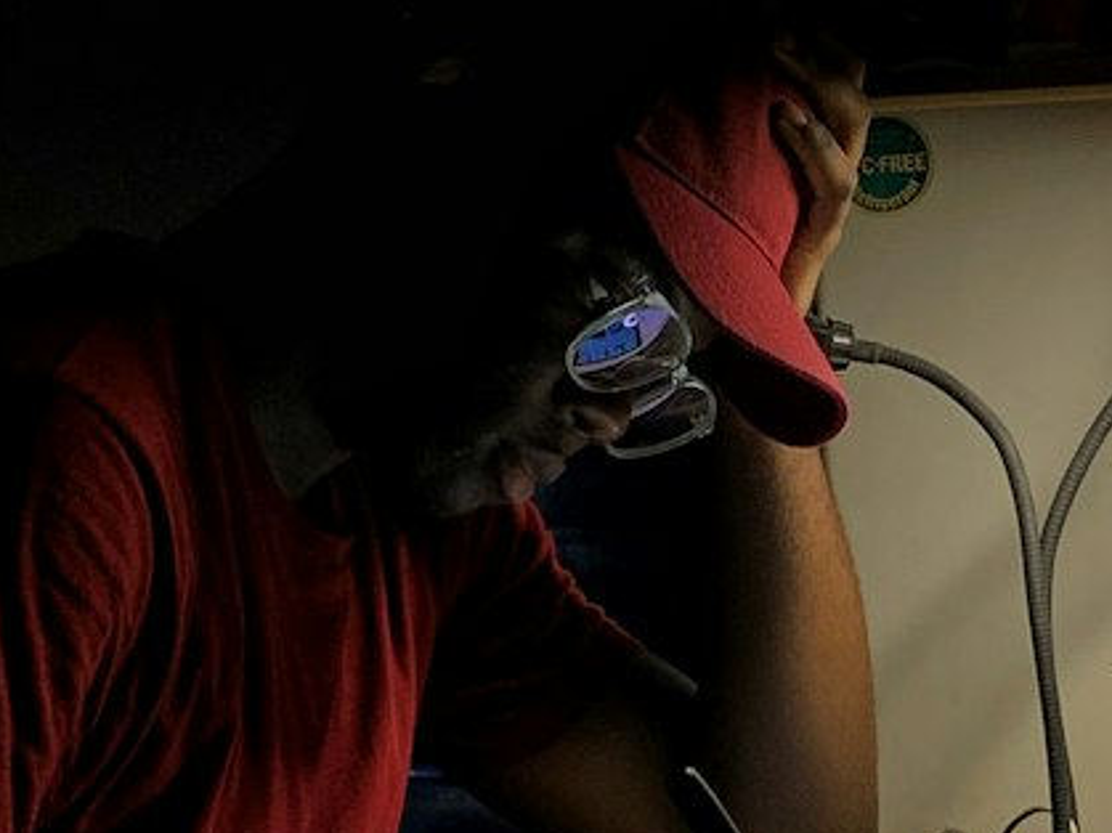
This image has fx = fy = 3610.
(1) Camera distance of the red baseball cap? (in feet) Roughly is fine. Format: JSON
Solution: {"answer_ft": 5}
